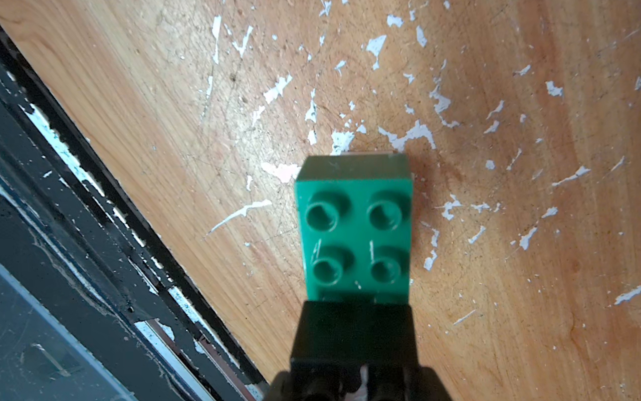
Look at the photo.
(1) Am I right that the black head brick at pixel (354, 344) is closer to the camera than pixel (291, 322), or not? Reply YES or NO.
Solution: YES.
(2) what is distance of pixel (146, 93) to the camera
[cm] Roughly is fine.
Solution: 21
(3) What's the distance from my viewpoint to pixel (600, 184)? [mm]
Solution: 189
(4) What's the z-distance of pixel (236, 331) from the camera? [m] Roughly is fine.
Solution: 0.29
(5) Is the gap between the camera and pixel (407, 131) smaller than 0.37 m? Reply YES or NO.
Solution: YES.
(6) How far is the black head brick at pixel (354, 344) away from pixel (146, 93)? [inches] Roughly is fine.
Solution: 8
